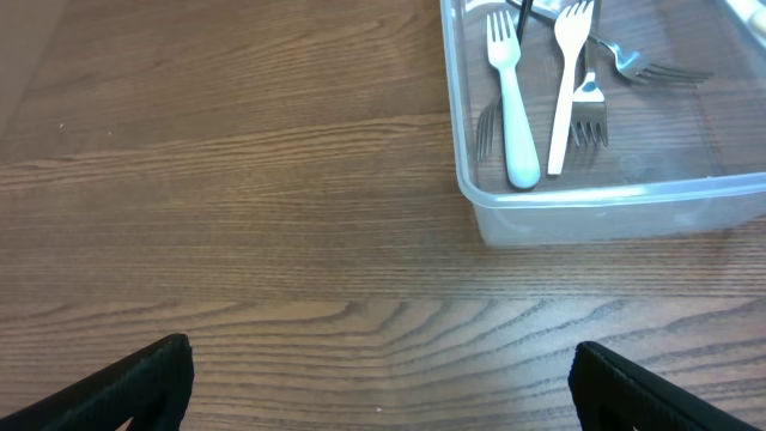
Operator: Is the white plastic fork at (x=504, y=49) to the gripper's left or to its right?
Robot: Right
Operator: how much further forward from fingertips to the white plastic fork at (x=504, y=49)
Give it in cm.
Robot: Approximately 28.6 centimetres
